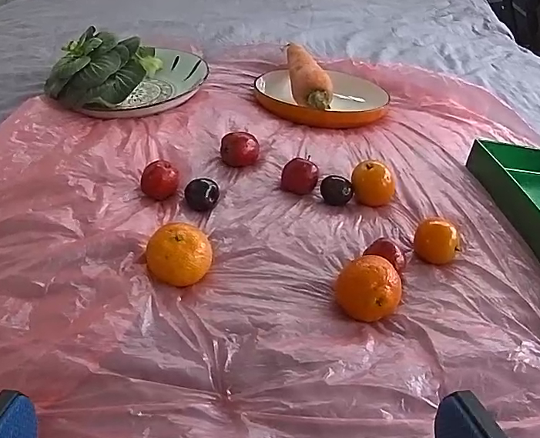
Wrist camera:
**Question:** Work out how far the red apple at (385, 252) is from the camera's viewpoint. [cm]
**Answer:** Around 33.7cm.

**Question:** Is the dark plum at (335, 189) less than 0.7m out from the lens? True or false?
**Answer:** true

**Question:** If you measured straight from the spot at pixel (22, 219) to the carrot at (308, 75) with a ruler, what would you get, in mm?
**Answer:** Looks like 360mm.

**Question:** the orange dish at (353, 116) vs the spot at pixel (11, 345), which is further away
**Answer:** It's the orange dish at (353, 116).

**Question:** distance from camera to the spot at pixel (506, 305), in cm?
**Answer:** Roughly 32.3cm.

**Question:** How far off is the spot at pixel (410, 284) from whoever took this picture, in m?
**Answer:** Looks like 0.333m.

